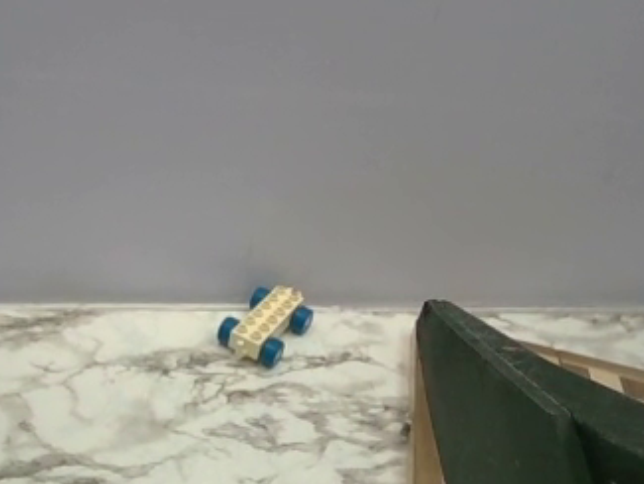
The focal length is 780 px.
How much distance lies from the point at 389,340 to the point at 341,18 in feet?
1.084

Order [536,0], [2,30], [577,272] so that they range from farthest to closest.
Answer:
[577,272] → [536,0] → [2,30]

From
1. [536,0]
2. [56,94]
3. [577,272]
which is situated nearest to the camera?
[56,94]

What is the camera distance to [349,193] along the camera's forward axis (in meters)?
0.782

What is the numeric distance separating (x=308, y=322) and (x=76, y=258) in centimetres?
23.9

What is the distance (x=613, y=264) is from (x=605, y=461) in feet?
2.965

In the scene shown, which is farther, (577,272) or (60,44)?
(577,272)

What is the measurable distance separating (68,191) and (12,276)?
11.1 centimetres

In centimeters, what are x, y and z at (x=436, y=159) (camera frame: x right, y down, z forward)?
(11.2, -8.2, 78.8)

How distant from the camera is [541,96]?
2.552ft

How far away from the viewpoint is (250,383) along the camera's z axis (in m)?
0.718

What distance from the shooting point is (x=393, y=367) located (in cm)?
78.2

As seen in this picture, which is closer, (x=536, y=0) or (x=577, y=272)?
(x=536, y=0)

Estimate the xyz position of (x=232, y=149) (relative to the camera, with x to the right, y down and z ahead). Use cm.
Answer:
(-8.4, -8.6, 72.1)

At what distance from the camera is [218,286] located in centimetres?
80.5

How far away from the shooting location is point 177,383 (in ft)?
2.285

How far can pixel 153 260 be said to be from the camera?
30.10 inches

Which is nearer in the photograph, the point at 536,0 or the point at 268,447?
the point at 268,447

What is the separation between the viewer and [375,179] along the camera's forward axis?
30.73 inches

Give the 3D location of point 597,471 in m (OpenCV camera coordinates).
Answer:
(0.028, 0.023, 0.083)

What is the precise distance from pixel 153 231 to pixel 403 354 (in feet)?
0.920

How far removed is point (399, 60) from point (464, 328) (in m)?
0.614

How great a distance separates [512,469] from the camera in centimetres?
10.6
